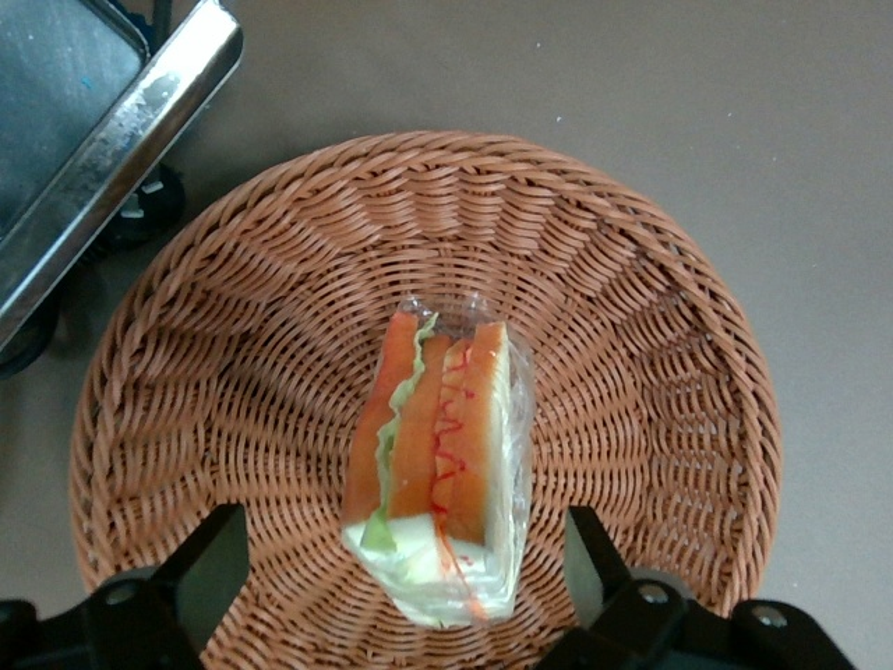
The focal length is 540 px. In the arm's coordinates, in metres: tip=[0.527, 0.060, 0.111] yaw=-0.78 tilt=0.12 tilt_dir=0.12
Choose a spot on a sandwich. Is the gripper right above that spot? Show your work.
Sandwich: pixel (440, 462)
Going straight down, the gripper lands at: (410, 515)
Gap right in the image ~ 0.009 m
Gap up in the image ~ 0.017 m
Image right, in the arm's axes = (cos(yaw), sin(yaw)) = (cos(-0.78), sin(-0.78)) = (0.711, -0.703)
Image up, in the arm's axes = (-sin(yaw), cos(yaw)) = (0.703, 0.711)
Move = gap right * image right + gap up * image up = 0.009 * (0.711, -0.703) + 0.017 * (0.703, 0.711) = (0.018, 0.006) m
Goal = tip + move = (0.527, 0.060) + (0.018, 0.006) = (0.545, 0.066) m
Distance to move = sqrt(0.018**2 + 0.006**2) = 0.019 m
Lined up (within 0.02 m)? 0.019 < 0.02, so yes
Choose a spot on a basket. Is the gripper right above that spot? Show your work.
Basket: pixel (225, 363)
Going straight down, the gripper lands at: (410, 515)
Gap right in the image ~ -0.084 m
Gap up in the image ~ 0.038 m
Image right, in the arm's axes = (cos(yaw), sin(yaw)) = (cos(-0.78), sin(-0.78)) = (0.711, -0.703)
Image up, in the arm's axes = (-sin(yaw), cos(yaw)) = (0.703, 0.711)
Move = gap right * image right + gap up * image up = -0.084 * (0.711, -0.703) + 0.038 * (0.703, 0.711) = (-0.033, 0.086) m
Goal = tip + move = (0.527, 0.060) + (-0.033, 0.086) = (0.494, 0.146) m
Distance to move = sqrt((-0.033)**2 + 0.086**2) = 0.092 m
Lined up (within 0.02 m)? 0.092 >= 0.02, so no
